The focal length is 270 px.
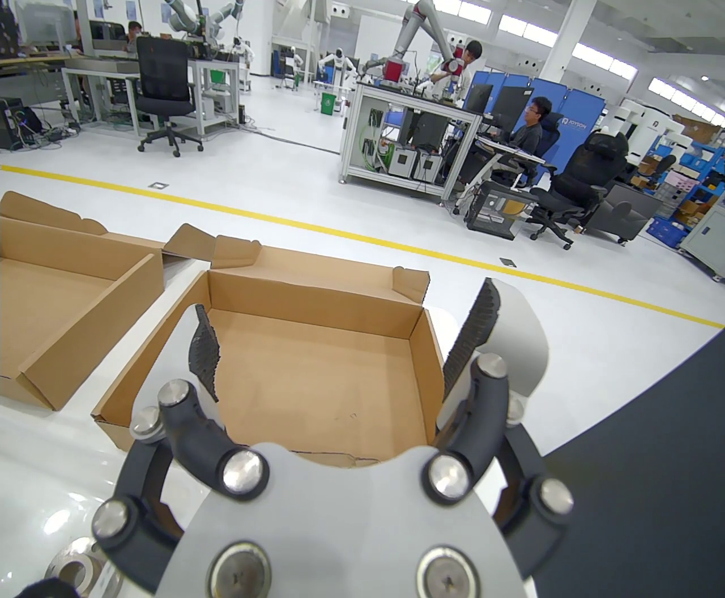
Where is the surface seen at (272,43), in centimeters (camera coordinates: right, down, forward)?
(-167.1, -570.9, 597.0)

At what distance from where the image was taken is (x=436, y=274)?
1890 mm

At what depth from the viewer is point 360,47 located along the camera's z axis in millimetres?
5621

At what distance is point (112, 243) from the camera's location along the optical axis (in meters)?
0.397

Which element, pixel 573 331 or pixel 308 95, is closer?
pixel 573 331

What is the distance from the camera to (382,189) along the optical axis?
284.7 centimetres

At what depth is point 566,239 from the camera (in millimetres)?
2832

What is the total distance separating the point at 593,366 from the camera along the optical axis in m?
1.532

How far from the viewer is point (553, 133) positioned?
2786 mm

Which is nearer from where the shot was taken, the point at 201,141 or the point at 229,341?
the point at 229,341

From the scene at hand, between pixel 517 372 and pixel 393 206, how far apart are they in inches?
104.57

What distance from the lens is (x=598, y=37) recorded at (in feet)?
15.163

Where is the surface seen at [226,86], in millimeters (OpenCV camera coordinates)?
(-1699, -2919, 3766)

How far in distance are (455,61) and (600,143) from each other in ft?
6.225

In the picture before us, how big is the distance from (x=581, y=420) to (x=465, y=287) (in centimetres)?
96.2

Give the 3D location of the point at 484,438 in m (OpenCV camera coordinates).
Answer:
(0.036, 0.038, 0.068)

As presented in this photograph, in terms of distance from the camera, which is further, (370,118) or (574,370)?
(370,118)

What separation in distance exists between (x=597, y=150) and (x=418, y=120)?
6.853 feet

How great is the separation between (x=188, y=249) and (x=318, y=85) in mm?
7164

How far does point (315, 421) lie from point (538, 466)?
26.9cm

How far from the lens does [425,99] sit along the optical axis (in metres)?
2.382

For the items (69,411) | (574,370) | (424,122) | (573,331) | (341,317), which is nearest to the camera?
(69,411)

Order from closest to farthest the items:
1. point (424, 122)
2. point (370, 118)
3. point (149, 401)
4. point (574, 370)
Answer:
point (149, 401), point (574, 370), point (370, 118), point (424, 122)
